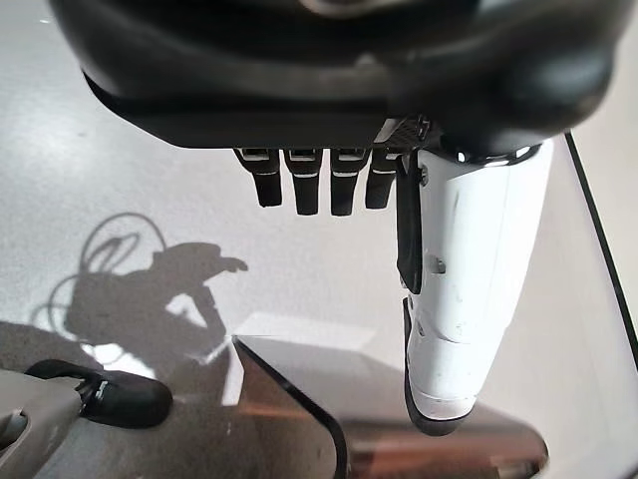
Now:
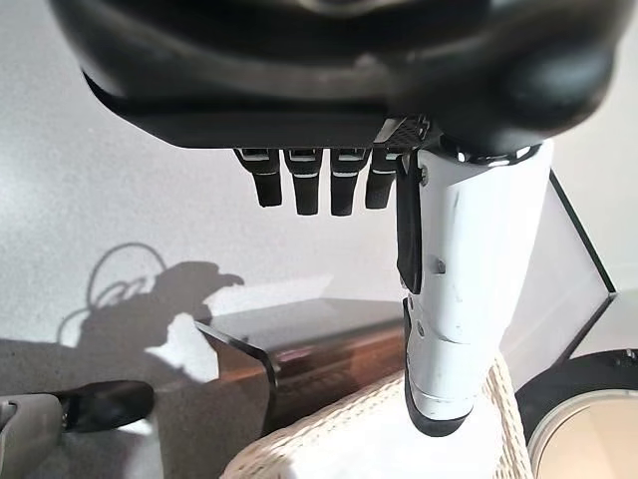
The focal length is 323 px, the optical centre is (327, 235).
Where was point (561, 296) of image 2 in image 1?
[608, 432]
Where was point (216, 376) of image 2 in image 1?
[235, 402]
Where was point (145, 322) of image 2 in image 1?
[187, 322]
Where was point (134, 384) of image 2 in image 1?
[156, 384]
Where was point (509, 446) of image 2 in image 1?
out of view
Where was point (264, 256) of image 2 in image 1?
[317, 291]
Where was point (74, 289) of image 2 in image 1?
[135, 268]
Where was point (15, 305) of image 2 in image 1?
[78, 267]
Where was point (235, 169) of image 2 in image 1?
hidden
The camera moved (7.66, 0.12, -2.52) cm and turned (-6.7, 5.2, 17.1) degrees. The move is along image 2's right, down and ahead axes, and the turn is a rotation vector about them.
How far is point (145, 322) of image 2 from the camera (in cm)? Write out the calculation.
Same point in image 1: (187, 322)
Lens distortion: small
Corrected for the turn = (187, 322) rotated by (6.7, -5.2, -17.1) degrees = (183, 327)
Shift in x = 183 - 145 = 38 px
Pixels from centre = 183 - 327 = -144 px
Depth = (focal length * move right - pixels from centre * move ahead) / shift = (323 * 7.66 - (-144) * (-2.52)) / 38 = (2474.18 - 362.88) / 38 = 2111.3 / 38 = 55.6 cm
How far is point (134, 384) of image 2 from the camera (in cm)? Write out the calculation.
Same point in image 1: (156, 384)
Lens distortion: small
Corrected for the turn = (156, 384) rotated by (6.7, -5.2, -17.1) degrees = (174, 393)
Shift in x = 174 - 134 = 40 px
Pixels from centre = 174 - 327 = -153 px
Depth = (focal length * move right - pixels from centre * move ahead) / shift = (323 * 7.66 - (-153) * (-2.52)) / 40 = (2474.18 - 385.56) / 40 = 2088.62 / 40 = 52.2 cm
